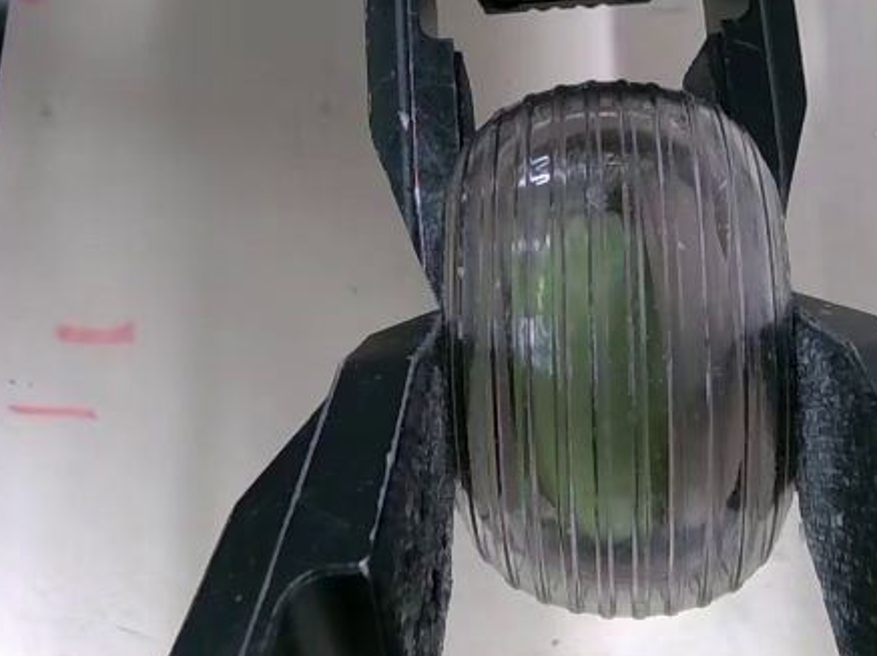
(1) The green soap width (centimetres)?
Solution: 1.6 cm
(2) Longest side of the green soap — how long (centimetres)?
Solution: 3.6 cm
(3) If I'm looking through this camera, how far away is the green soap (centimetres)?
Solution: 8.3 cm
